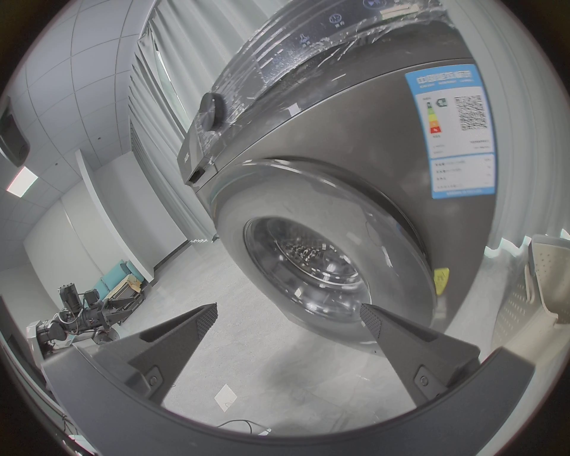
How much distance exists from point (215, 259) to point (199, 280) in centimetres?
37.3

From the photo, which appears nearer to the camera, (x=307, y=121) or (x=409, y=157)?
(x=409, y=157)

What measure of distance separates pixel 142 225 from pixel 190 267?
183.5cm

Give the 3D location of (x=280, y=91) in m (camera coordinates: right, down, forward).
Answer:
(-0.005, -0.139, 0.125)

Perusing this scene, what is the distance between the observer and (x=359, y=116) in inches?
4.29

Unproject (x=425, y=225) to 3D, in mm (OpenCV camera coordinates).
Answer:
(147, -2, 127)

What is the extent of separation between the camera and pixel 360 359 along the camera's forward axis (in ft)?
1.383

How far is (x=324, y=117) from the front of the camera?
12.6cm

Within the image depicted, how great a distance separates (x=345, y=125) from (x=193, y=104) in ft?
4.427

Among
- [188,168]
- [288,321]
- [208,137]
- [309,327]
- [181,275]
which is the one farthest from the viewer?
[181,275]

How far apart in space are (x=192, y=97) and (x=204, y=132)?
3.730ft

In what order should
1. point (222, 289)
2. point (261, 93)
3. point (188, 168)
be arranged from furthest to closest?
1. point (222, 289)
2. point (188, 168)
3. point (261, 93)

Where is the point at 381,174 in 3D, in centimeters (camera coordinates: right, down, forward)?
(9.3, -5.2, 13.0)

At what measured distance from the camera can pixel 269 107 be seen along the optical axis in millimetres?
145

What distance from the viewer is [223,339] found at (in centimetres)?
76.0

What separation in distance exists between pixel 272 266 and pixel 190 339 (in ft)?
1.220

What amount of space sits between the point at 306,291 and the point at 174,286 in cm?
210.5

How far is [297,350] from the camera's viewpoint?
0.564 metres

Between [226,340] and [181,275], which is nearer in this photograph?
[226,340]

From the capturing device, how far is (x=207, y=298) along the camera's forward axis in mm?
1194

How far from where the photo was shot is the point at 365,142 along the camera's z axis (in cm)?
12.1

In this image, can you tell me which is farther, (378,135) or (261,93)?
(261,93)

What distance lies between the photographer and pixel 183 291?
59.51 inches
